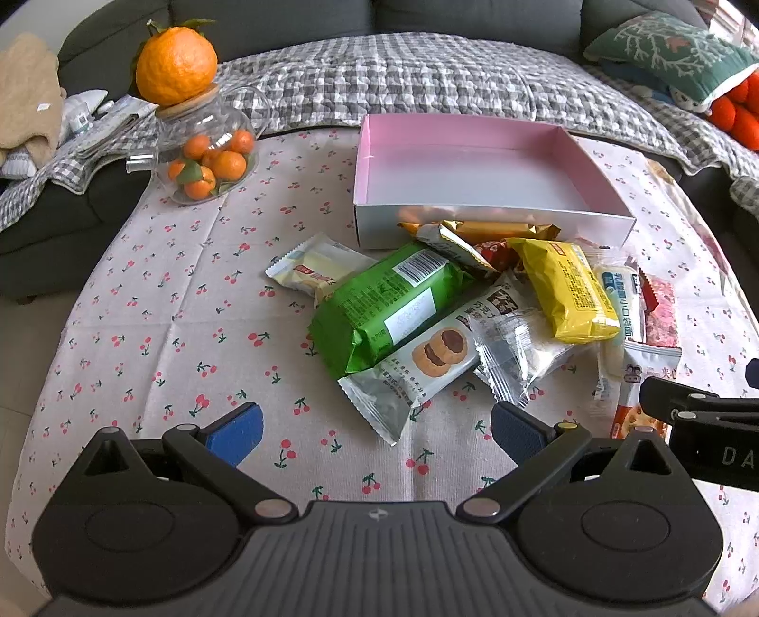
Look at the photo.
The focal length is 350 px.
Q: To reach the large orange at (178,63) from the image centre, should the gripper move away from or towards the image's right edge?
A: Away from.
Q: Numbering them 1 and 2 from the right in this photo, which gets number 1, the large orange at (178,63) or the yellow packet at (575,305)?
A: The yellow packet.
